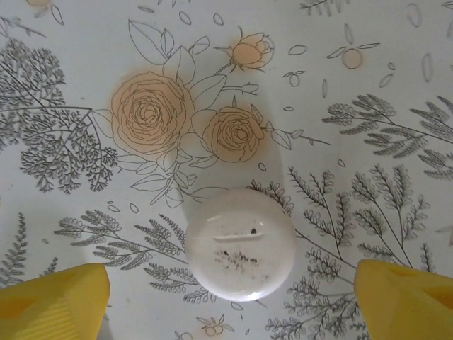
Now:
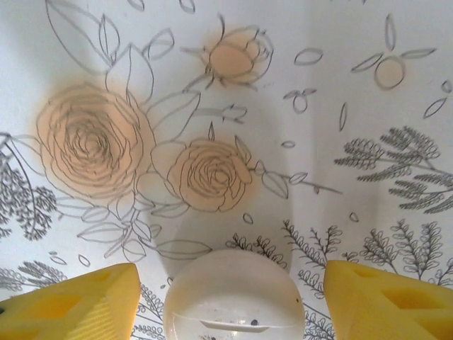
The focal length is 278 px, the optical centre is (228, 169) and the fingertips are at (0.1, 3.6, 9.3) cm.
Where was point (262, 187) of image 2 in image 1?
[272, 141]
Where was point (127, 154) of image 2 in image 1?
[174, 119]
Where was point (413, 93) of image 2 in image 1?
[369, 71]
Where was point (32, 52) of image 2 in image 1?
[116, 53]
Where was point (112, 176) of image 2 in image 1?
[161, 137]
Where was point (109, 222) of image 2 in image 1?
[156, 173]
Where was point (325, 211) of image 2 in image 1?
[320, 159]
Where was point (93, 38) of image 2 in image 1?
[156, 43]
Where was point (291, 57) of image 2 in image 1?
[286, 50]
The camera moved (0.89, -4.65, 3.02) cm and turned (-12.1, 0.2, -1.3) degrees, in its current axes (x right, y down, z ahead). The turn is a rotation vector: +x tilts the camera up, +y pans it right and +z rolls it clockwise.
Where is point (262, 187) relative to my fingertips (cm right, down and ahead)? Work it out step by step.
In image 1: (272, 141)
Lens distortion: small
Without the rotation = (272, 141) rotated by (12.1, -0.2, 1.3) degrees = (274, 81)
Shift in y = 81 - 187 = -106 px
Pixels from centre = 81 - 169 = -88 px
Depth = (focal length * move down - pixels from centre * move ahead) / shift = (278 * (-4.65) - (-88) * 3.02) / (-106) = (-1292.7 - (-265.76)) / (-106) = -1026.94 / (-106) = 9.7 cm
Right of the camera = (x - centre x) * depth / focal length = (262 - 228) * 9.7 / 278 = 1.2 cm
Down from the camera = (y - centre y) * depth / focal length = (187 - 169) * 9.7 / 278 = 0.6 cm
Offset = (right, down, depth) - fingertips = (1.2, 0.6, 9.7) - (0.1, 3.6, 9.3) = (1.1, -3.0, 0.4) cm
Between the fingers? no
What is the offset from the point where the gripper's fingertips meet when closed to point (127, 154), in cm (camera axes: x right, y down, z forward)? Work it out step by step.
In image 1: (174, 119)
Lens distortion: small
Without the rotation = (174, 119) rotated by (12.1, -0.2, 1.3) degrees = (171, 54)
Shift in y = 54 - 154 = -100 px
Pixels from centre = 54 - 169 = -115 px
Depth = (focal length * move down - pixels from centre * move ahead) / shift = (278 * (-4.65) - (-115) * 3.02) / (-100) = (-1292.7 - (-347.3)) / (-100) = -945.4 / (-100) = 9.5 cm
Right of the camera = (x - centre x) * depth / focal length = (127 - 228) * 9.5 / 278 = -3.5 cm
Down from the camera = (y - centre y) * depth / focal length = (154 - 169) * 9.5 / 278 = -0.5 cm
Offset = (right, down, depth) - fingertips = (-3.5, -0.5, 9.5) - (0.1, 3.6, 9.3) = (-3.6, -4.1, 0.2) cm
Between the fingers? no
